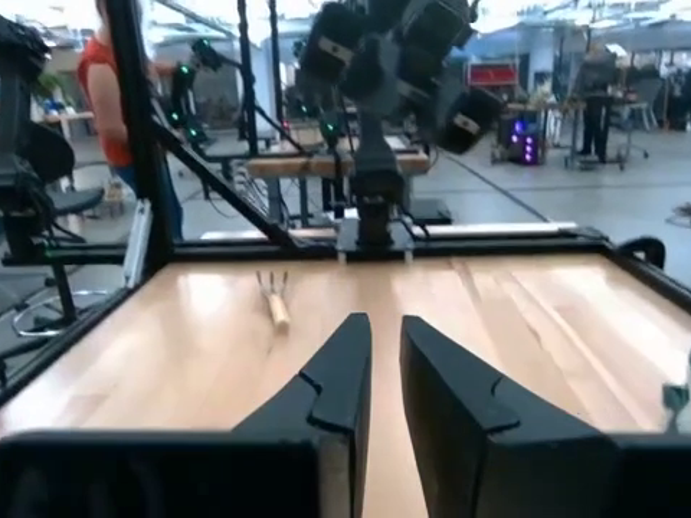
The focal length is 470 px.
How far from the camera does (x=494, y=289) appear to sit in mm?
637

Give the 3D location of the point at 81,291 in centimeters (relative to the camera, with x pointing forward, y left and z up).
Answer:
(249.1, 142.0, -17.4)

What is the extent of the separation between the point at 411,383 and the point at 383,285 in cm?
57.6

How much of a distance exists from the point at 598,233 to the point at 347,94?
573mm

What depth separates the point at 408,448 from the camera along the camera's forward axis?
35.8 centimetres

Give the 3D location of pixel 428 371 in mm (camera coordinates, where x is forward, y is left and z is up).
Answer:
(83, -15, -20)

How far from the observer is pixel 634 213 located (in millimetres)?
4168

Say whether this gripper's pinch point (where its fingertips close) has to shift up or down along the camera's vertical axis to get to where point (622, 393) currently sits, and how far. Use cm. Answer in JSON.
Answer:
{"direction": "down", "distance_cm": 10.1}

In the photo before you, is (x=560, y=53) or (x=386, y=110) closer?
(x=386, y=110)

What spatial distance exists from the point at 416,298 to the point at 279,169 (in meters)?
1.493

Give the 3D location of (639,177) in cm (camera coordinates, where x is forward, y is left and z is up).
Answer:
(536.5, -340.5, 94.1)

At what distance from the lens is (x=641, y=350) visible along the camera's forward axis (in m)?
0.477

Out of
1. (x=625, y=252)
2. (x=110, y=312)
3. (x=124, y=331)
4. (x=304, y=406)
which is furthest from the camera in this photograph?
(x=625, y=252)

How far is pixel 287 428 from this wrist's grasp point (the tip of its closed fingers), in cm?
5.3

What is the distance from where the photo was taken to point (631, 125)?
546.1cm

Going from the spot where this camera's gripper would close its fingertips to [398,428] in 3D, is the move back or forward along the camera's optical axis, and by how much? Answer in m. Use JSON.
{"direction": "forward", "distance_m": 0.272}

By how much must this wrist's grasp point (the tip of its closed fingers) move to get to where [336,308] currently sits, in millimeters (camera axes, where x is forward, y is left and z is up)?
(491, 22, -45)

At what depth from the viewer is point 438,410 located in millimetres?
78

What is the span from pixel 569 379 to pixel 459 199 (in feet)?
15.429

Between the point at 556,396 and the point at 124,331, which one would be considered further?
the point at 124,331

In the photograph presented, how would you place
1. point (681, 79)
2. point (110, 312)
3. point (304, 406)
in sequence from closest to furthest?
point (304, 406) → point (110, 312) → point (681, 79)

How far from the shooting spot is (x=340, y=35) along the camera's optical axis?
1.298ft

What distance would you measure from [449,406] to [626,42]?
6.337 m

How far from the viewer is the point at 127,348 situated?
0.518 metres

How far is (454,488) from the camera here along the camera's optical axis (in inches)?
2.84

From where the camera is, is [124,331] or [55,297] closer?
[124,331]

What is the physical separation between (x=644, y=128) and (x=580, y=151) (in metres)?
0.699
